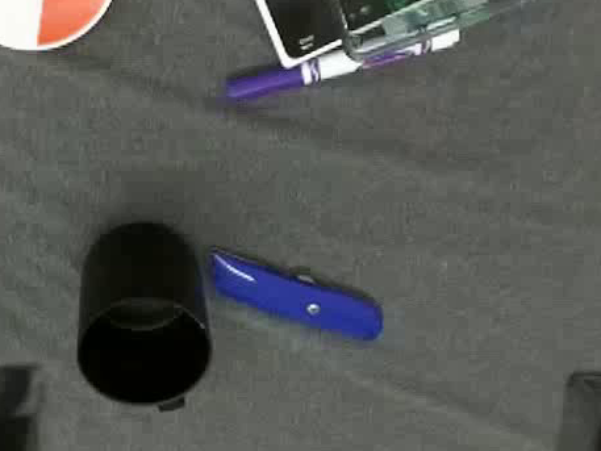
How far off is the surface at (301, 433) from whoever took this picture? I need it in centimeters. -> approx. 76.5 centimeters
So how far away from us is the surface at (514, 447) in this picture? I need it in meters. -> approx. 0.804 meters
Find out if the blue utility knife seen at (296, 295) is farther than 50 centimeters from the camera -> yes
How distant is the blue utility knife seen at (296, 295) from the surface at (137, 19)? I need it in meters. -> approx. 0.219 meters
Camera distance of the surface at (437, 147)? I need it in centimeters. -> approx. 65.2 centimeters
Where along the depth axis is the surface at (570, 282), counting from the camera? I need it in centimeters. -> approx. 72.5 centimeters
